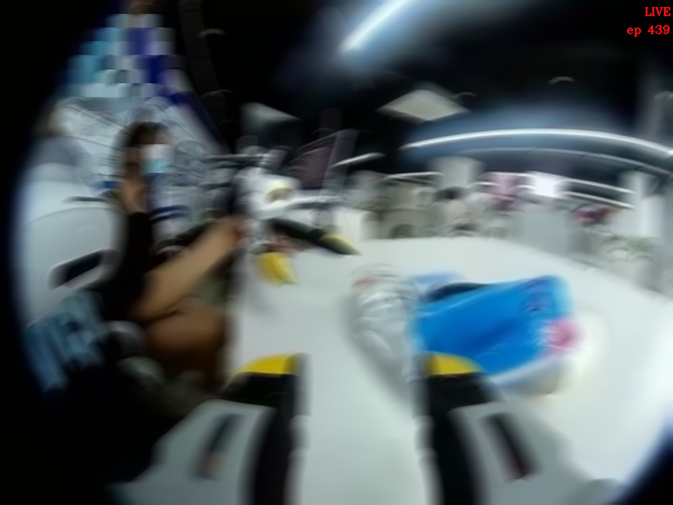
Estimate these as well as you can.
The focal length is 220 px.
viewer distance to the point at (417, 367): 0.150 m.
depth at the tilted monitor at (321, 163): 0.761 m.
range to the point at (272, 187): 0.305 m.
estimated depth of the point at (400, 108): 2.955 m.
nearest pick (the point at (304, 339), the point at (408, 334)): The point at (408, 334).
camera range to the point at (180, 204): 2.414 m.
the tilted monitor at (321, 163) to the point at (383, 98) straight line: 3.239 m.
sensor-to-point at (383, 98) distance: 3.013 m.
